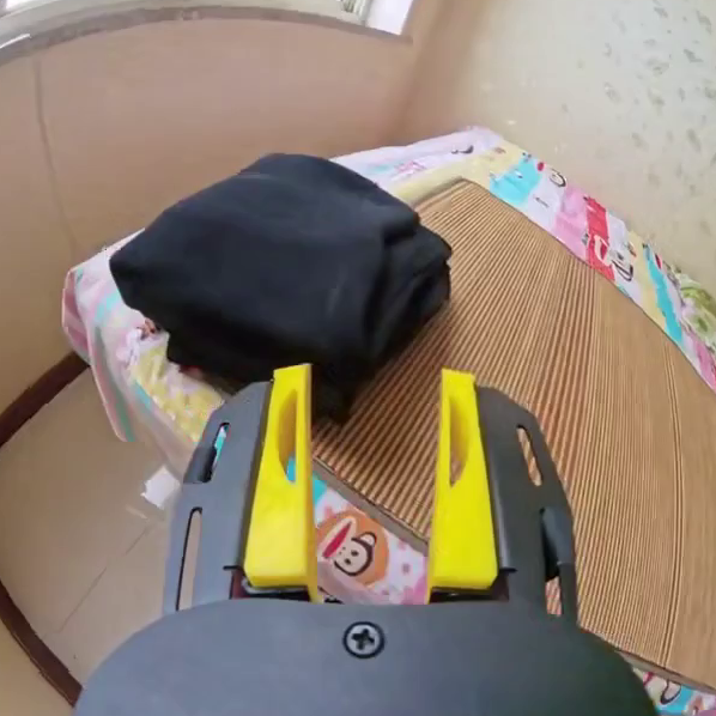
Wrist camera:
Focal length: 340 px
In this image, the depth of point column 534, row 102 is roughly 120.2 centimeters.
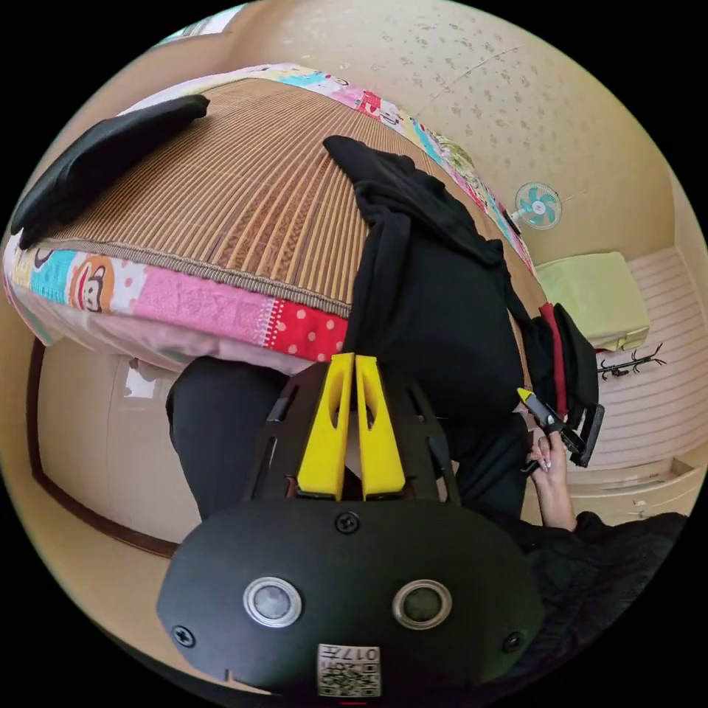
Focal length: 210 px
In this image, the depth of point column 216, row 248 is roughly 16.4 centimeters.
